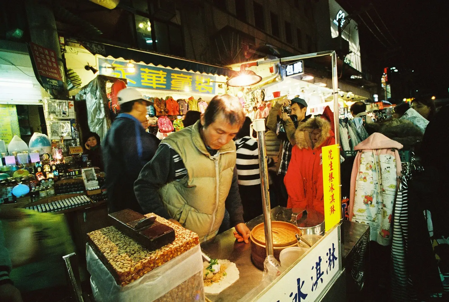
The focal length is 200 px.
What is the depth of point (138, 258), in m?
0.633
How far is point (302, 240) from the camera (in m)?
1.322
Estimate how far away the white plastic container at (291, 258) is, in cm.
119.1
